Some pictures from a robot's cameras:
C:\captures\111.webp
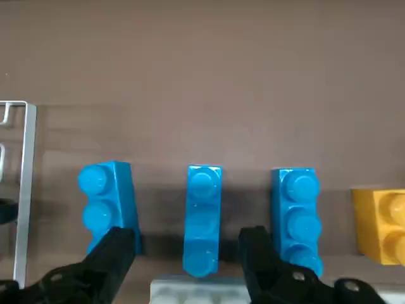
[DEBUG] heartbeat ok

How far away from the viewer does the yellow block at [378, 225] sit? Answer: 208 millimetres
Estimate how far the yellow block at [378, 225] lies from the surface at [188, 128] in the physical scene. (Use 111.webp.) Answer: 197 millimetres
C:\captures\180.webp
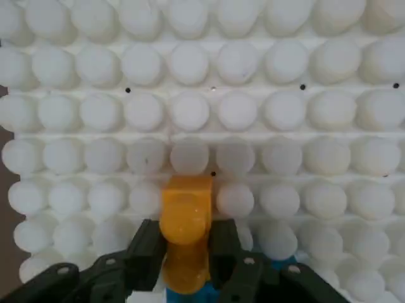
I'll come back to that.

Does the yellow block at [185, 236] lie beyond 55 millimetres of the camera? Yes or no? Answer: yes
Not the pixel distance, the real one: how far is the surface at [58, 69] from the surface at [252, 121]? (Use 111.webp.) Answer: 231 millimetres
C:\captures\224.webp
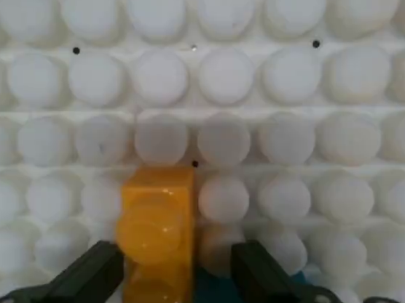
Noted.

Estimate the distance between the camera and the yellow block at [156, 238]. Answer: 110 millimetres
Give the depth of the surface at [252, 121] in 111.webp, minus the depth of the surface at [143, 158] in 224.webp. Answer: 116 millimetres
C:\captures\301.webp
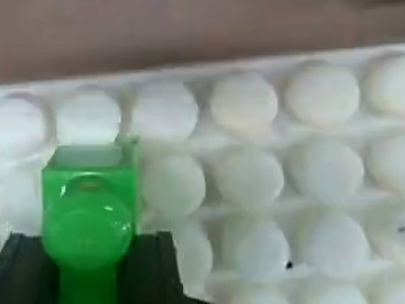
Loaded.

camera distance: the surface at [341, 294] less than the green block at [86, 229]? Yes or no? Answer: no
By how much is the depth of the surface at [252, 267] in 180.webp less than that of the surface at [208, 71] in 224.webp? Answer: 38 millimetres
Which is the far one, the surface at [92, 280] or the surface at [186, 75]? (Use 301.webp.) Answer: the surface at [186, 75]
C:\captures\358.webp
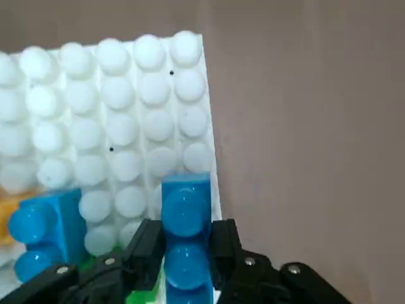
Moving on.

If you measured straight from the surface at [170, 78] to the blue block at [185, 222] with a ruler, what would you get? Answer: 137 millimetres
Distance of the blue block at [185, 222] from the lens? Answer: 130 millimetres
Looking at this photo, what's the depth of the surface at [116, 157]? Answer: 210 millimetres
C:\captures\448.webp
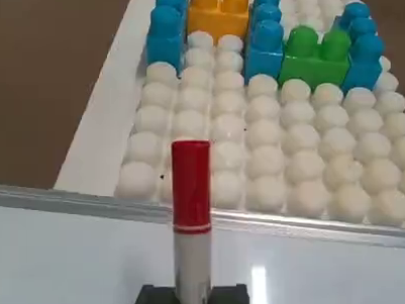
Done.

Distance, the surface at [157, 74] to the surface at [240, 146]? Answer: 108 millimetres
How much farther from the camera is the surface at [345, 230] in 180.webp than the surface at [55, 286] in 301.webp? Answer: 41 millimetres
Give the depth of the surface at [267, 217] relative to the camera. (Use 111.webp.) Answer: 250 millimetres
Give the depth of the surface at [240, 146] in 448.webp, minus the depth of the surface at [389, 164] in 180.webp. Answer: 151 millimetres
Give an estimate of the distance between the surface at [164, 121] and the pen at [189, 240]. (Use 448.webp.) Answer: 201 millimetres
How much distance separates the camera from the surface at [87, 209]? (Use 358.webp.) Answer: 210 millimetres
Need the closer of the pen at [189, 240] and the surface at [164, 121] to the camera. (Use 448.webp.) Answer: the pen at [189, 240]
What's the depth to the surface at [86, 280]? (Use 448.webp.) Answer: 231 millimetres
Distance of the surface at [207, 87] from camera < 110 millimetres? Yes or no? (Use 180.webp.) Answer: no
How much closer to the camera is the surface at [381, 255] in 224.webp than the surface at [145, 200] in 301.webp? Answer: 68 millimetres
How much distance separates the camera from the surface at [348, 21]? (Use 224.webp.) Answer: 129 millimetres
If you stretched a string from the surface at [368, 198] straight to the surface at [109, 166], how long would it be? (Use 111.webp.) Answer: 240 millimetres
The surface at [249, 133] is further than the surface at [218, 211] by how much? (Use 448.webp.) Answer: 54 millimetres
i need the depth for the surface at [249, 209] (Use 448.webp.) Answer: 275 millimetres
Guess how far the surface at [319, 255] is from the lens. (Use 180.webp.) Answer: 173 millimetres
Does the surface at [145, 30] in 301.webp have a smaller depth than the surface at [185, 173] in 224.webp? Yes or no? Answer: no
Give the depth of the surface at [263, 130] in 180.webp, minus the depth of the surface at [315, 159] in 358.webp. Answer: -79 millimetres
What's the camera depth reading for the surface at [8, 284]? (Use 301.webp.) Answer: 115 millimetres
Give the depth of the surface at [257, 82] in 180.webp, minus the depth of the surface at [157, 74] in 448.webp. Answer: -192 millimetres
